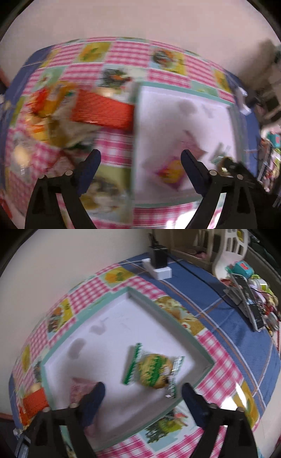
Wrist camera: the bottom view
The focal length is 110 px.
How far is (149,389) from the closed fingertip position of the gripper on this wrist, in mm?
38

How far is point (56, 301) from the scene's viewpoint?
11.25 inches

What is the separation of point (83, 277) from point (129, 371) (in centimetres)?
40.0

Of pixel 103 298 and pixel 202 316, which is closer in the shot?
pixel 202 316

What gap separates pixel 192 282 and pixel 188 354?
21.5 centimetres

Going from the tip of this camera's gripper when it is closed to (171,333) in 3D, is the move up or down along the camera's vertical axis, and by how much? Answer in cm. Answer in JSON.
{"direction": "up", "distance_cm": 7.0}

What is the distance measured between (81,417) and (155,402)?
0.118 meters

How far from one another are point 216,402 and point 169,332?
14.9 centimetres

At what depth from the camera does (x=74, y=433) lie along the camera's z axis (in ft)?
0.128

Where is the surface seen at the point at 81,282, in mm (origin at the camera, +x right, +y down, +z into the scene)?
(-221, -258, 289)

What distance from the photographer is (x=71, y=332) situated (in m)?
0.202

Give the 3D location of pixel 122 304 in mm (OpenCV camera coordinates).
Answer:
(-46, -110, 225)

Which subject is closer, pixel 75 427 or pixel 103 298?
pixel 75 427

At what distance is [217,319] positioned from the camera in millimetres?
183

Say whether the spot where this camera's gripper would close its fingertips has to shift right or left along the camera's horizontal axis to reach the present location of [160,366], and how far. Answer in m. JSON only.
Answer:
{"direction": "right", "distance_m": 0.024}

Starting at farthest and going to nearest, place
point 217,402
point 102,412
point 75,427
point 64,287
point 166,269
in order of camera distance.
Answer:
1. point 64,287
2. point 166,269
3. point 102,412
4. point 217,402
5. point 75,427

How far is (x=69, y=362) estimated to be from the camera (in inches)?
7.81

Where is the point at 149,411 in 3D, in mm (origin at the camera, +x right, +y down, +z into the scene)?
(11, 89, 149)

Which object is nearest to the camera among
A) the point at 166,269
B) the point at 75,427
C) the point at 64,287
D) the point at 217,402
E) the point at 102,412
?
the point at 75,427

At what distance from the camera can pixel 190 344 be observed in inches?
6.47

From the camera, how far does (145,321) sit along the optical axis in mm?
200

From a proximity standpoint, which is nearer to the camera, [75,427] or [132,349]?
[75,427]

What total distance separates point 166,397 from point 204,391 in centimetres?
6.4

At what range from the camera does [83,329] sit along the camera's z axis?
8.52 inches

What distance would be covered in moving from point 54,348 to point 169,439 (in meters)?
0.296

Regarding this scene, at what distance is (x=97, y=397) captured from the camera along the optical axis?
8.2 centimetres

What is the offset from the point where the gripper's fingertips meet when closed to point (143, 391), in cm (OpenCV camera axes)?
(0.1, 2.2, 3.1)
